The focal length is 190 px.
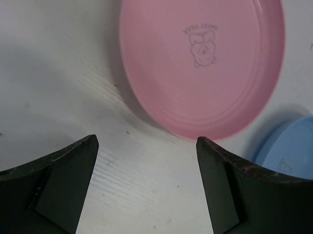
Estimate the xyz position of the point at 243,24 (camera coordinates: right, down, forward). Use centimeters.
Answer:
(10.8, -11.4, 22.8)

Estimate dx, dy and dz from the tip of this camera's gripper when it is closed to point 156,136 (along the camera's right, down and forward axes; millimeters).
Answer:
(10, 2, 57)

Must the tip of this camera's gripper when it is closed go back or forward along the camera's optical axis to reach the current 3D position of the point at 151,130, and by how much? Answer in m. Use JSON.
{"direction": "forward", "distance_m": 0.053}

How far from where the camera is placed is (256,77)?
0.809 ft

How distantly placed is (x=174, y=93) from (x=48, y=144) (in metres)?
0.130

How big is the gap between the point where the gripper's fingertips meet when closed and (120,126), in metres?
0.048

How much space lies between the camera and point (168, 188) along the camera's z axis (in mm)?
224

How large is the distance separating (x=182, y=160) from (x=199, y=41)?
13.5cm

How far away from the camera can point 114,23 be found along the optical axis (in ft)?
0.557

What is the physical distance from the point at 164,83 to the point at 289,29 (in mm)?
209

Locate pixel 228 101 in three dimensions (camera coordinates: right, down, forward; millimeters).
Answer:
(94, -22, 238)

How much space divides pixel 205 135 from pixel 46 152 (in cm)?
15.7

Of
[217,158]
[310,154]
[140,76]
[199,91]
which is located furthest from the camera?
[310,154]

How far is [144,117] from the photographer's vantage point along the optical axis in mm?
197

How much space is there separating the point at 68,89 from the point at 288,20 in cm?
29.6

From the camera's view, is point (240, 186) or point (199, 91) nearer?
point (240, 186)

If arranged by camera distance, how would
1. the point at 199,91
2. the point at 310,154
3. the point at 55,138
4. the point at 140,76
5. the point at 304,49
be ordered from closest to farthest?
1. the point at 55,138
2. the point at 140,76
3. the point at 199,91
4. the point at 304,49
5. the point at 310,154

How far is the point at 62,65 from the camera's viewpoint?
159 mm

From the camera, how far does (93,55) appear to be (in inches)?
6.59

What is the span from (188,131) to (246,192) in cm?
13.6

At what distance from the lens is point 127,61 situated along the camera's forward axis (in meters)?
0.173

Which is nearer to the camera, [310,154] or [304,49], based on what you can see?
[304,49]

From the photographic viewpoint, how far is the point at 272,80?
236 mm

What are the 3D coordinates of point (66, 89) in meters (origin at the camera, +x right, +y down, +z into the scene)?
(-0.074, -0.025, 0.163)

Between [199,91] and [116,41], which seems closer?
[116,41]

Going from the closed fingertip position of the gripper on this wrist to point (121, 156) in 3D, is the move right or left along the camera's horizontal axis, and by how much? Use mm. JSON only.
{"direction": "left", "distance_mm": 26}

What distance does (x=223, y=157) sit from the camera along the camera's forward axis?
9.8cm
